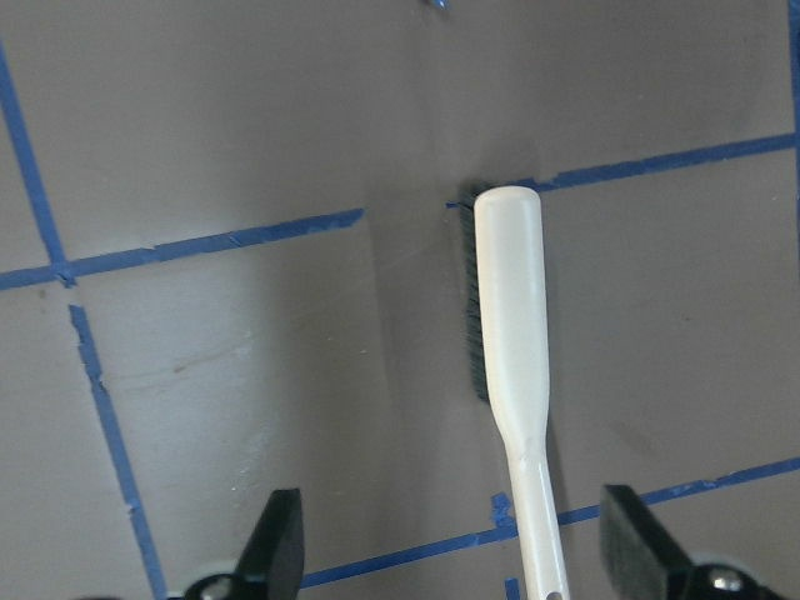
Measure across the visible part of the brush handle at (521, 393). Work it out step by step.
True size ≈ 3.7 cm
Endpoints: (489, 396), (547, 392)
Size in pixels = √((547 − 489)² + (396 − 392)²) = 58 px
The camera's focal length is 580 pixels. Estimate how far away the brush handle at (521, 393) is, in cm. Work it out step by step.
Distance from the camera = focal length × true size ÷ size in pixels = 580 × 3.7 ÷ 58 = 37.0 cm
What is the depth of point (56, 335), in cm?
39.9
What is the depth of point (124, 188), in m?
0.39
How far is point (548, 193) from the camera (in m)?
0.42
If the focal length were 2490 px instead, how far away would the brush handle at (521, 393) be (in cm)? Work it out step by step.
Distance from the camera = focal length × true size ÷ size in pixels = 2490 × 3.7 ÷ 58 = 158.8 cm
